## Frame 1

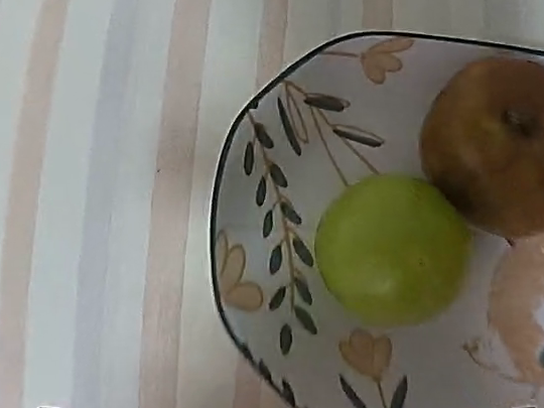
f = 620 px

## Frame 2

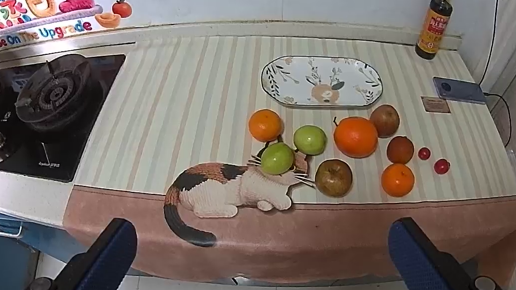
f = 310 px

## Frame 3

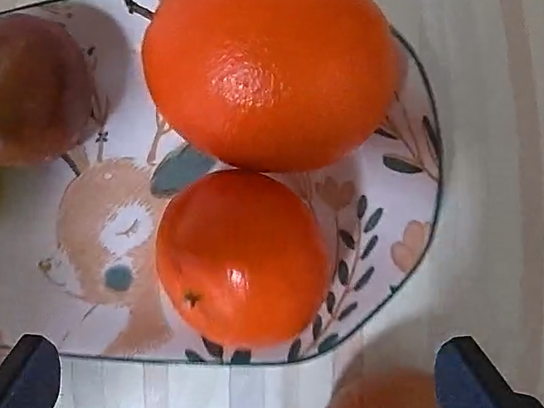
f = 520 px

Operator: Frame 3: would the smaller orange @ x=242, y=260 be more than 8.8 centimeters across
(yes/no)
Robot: No
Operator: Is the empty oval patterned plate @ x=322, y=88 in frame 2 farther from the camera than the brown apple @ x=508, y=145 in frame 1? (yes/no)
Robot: Yes
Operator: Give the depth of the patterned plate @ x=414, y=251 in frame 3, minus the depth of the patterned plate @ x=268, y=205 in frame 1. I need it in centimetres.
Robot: -5.3 centimeters
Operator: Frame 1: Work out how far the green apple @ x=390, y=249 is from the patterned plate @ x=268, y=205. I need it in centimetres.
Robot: 6.0 centimeters
